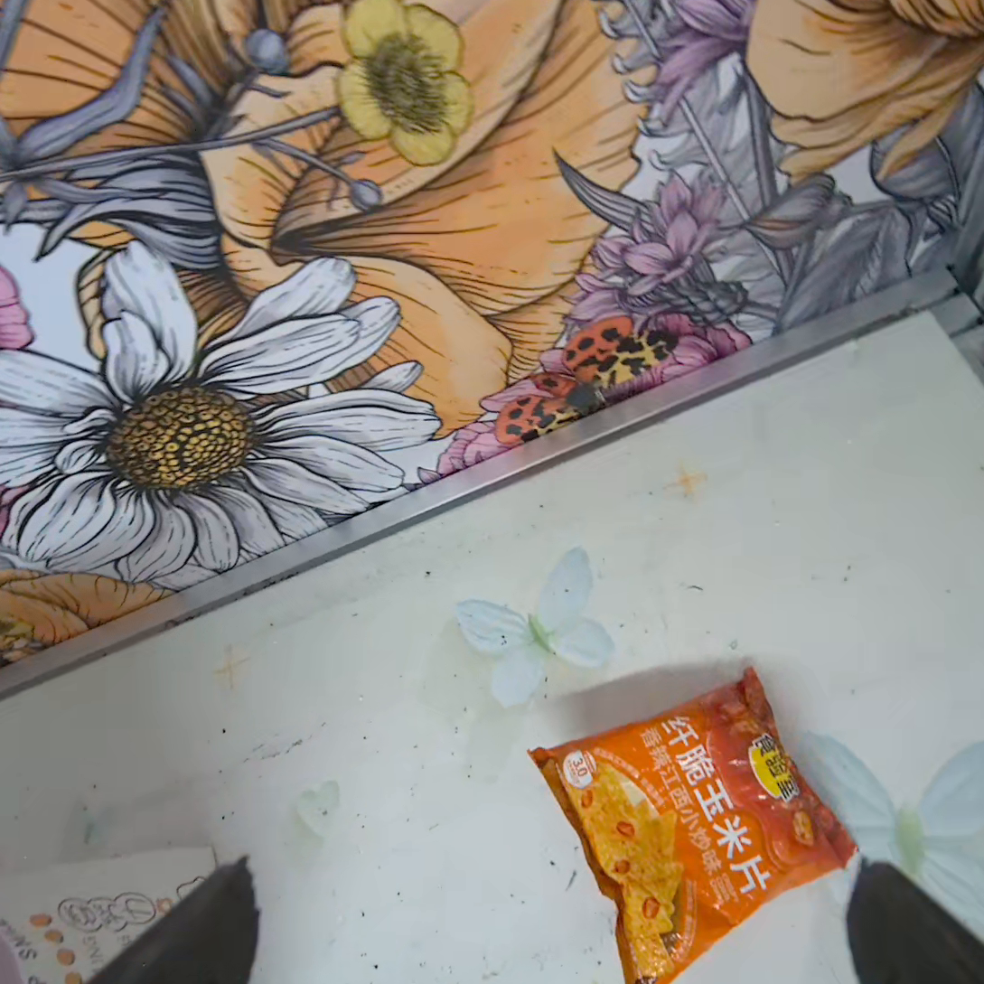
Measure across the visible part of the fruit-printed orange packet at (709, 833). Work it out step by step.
Real size ≈ 12.2 cm
Edge pixels: (596, 877), (815, 793)
Apparent size = sqrt((815 - 596)^2 + (877 - 793)^2) = 235 px
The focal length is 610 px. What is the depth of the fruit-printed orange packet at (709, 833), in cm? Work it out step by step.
Distance from the camera = focal length * real size / apparent size = 610 * 12.2 / 235 = 31.7 cm
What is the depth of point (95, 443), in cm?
38.0
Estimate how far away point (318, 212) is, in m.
0.30
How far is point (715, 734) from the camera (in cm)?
33.3
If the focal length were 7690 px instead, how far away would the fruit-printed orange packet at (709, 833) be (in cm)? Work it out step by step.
Distance from the camera = focal length * real size / apparent size = 7690 * 12.2 / 235 = 399.2 cm
